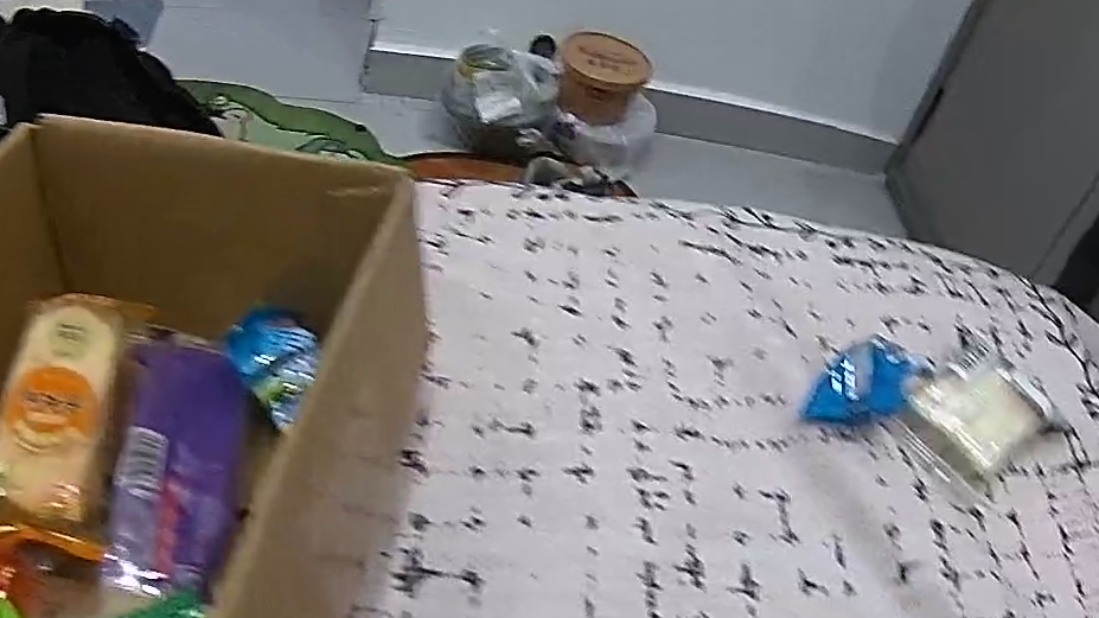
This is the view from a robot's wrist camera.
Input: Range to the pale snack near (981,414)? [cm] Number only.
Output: 38.5
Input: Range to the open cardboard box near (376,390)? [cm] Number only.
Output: 25.9
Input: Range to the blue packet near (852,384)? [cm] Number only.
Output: 36.3
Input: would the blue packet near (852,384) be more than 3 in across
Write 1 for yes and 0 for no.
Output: 0
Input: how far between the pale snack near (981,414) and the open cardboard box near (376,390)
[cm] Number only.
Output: 26.5
